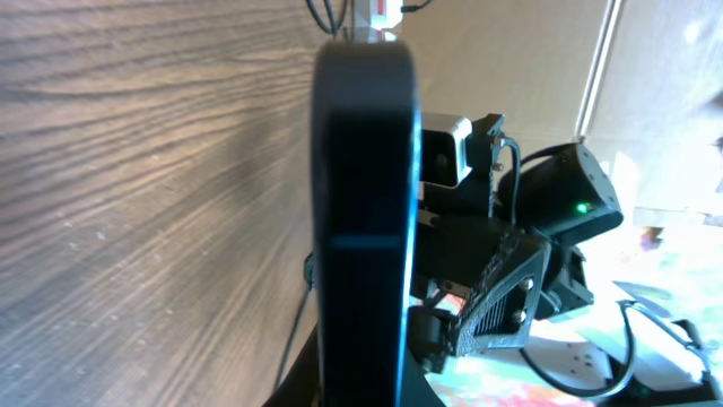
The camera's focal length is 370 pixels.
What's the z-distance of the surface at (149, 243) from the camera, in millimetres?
197
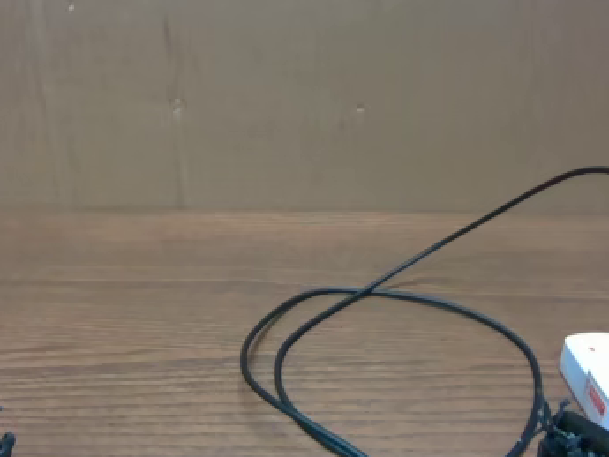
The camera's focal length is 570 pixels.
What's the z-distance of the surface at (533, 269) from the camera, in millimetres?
508
